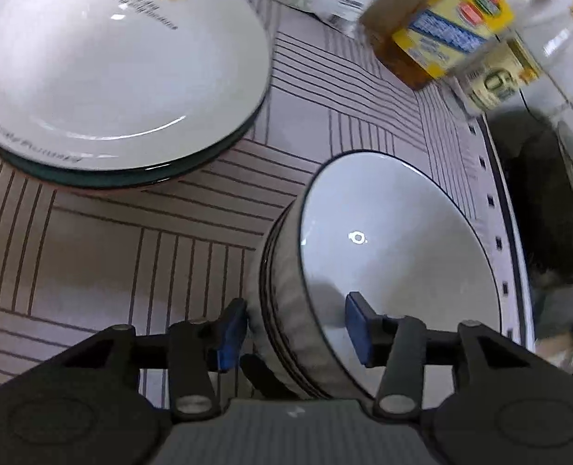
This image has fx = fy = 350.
depth at the point at (510, 278)	36 cm
the point at (475, 400)–the point at (510, 278) distance	39 cm
depth of the point at (7, 233)	14 cm
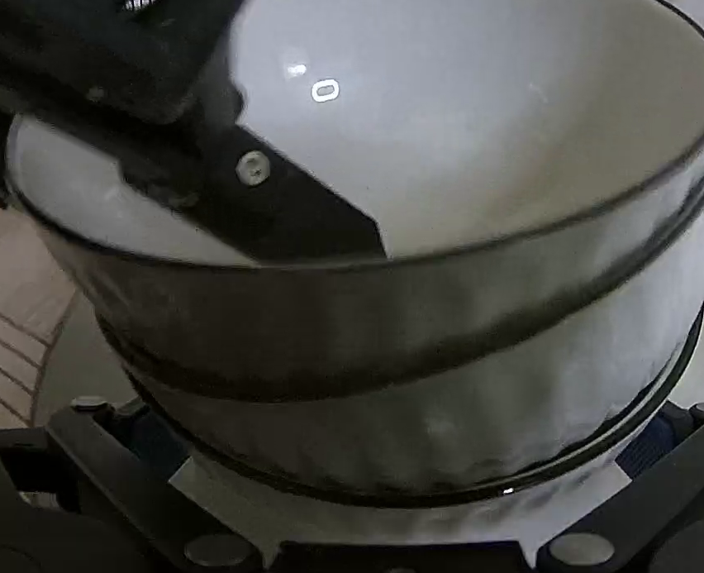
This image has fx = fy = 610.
depth at the point at (178, 159)	9 cm
the point at (540, 7)–the point at (192, 35) distance	9 cm
depth of the point at (622, 43)	11 cm
